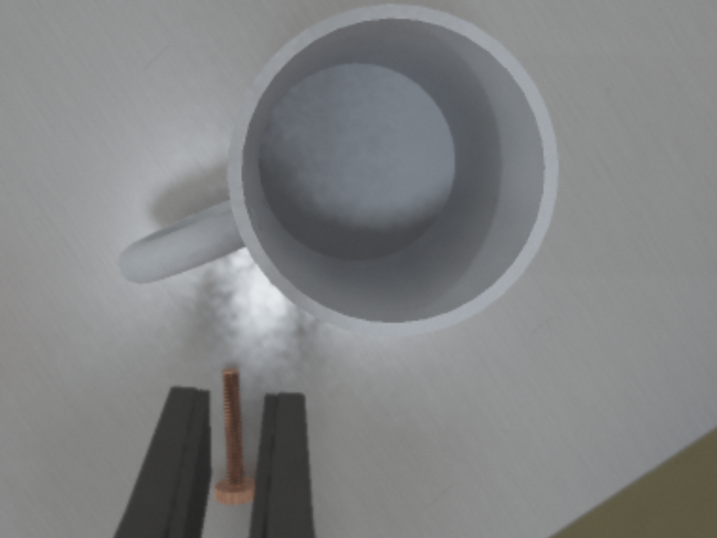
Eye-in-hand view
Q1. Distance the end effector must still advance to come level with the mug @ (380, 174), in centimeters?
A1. about 16.4 cm

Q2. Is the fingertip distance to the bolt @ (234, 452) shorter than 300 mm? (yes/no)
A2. yes

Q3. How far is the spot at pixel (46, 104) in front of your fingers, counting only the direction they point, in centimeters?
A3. about 17.2 cm

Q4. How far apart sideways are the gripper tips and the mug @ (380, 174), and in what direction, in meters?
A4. 0.026 m right

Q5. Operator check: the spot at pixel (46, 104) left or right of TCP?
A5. left

